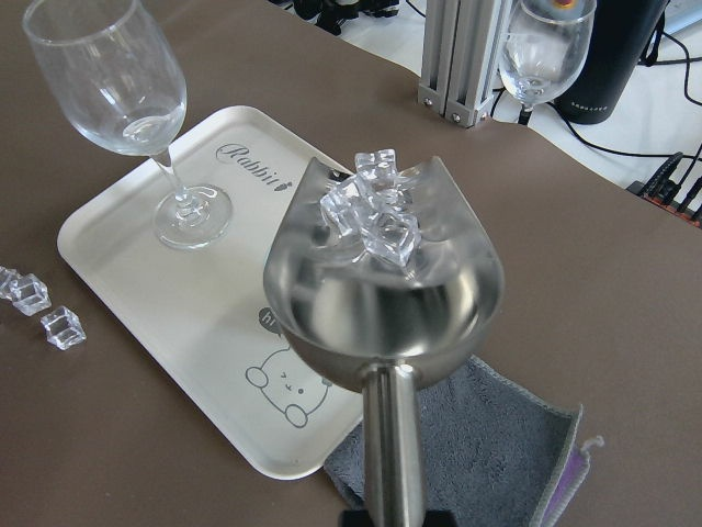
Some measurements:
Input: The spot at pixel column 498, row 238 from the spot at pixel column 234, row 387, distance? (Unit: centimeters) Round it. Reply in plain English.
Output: The direct distance between the spot at pixel column 498, row 238 and the spot at pixel column 234, row 387 works out to 24 centimeters.
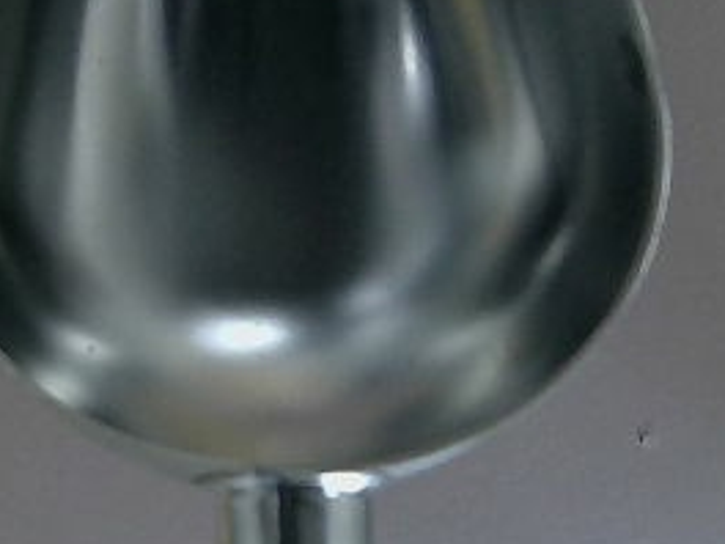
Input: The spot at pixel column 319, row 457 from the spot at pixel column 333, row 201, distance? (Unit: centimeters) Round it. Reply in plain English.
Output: The direct distance between the spot at pixel column 319, row 457 and the spot at pixel column 333, row 201 works out to 3 centimeters.
